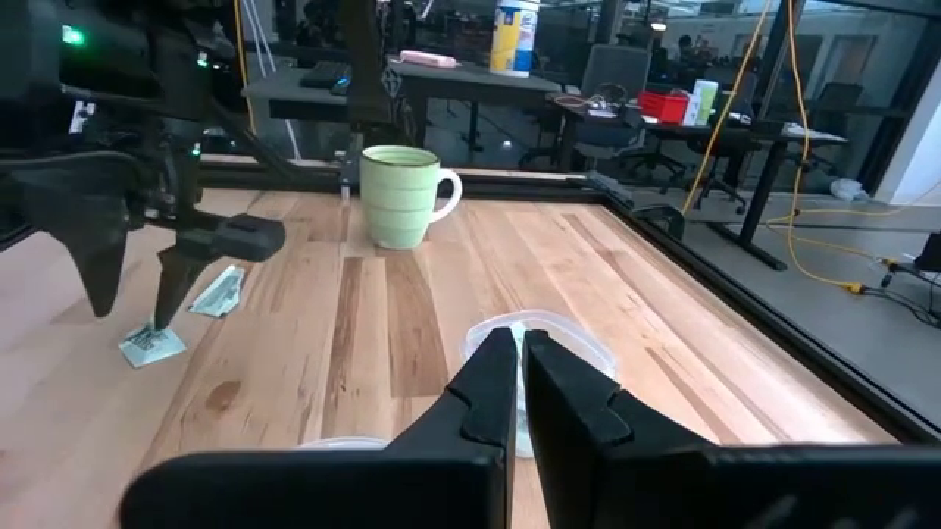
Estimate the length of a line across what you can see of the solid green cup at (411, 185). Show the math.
Physical size ≈ 12.0 cm
Endpoints: (411, 149), (411, 247)
Size in the image = 247 − 149 = 98 px
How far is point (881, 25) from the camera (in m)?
3.873
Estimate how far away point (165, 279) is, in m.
0.330
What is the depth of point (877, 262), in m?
3.287
